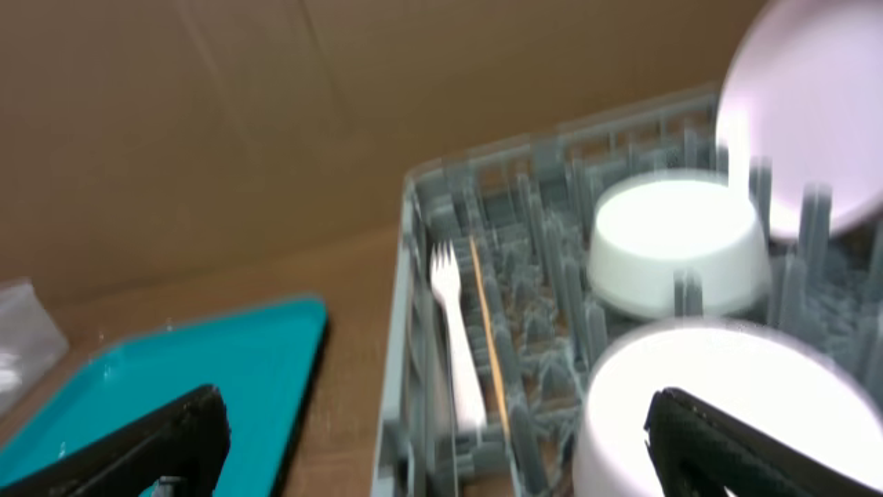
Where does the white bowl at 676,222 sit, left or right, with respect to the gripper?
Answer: right
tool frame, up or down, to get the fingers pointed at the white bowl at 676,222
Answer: down
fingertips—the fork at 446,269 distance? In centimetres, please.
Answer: 27.6 centimetres
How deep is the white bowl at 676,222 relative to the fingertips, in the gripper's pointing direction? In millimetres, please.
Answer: 197 millimetres
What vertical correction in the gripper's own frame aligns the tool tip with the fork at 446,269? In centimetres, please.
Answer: 10.0 centimetres down
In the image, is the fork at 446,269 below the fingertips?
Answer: no
